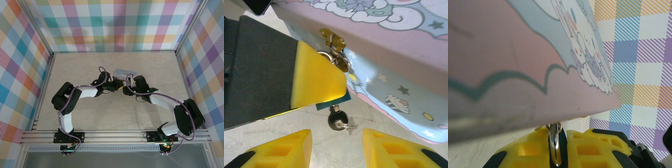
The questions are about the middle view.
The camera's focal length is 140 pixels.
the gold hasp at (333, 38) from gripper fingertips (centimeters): 6.9
